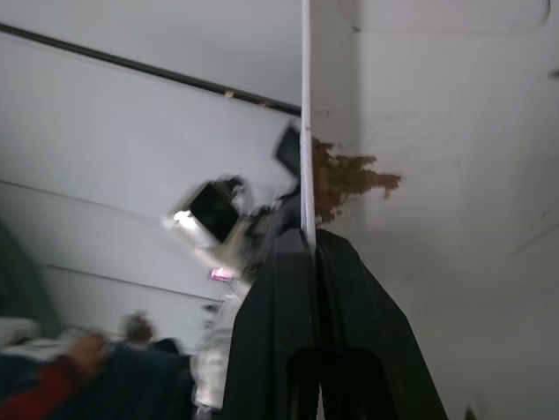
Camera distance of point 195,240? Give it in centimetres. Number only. 26.0
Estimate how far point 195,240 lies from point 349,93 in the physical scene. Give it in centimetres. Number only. 17.0
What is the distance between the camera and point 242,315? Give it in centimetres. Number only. 6.7
